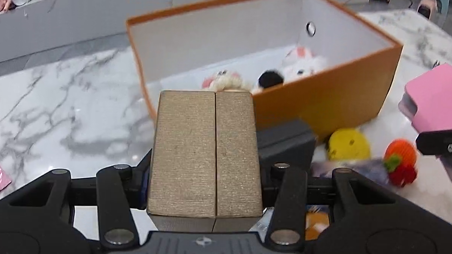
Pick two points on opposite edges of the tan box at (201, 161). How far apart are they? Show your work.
Actual size ≈ 4.1 cm
Edges: (152, 160), (258, 163)
Size in the image = √((258 - 152)² + (163 - 160)²) = 106 px
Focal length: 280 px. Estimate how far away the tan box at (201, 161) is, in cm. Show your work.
Depth = focal length · actual size / size in the image = 280 · 4.1 / 106 = 10.8 cm
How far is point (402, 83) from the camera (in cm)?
39.9
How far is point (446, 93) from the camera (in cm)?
17.8
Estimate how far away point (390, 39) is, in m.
0.296
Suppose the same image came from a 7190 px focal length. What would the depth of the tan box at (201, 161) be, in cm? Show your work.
Depth = focal length · actual size / size in the image = 7190 · 4.1 / 106 = 278.1 cm
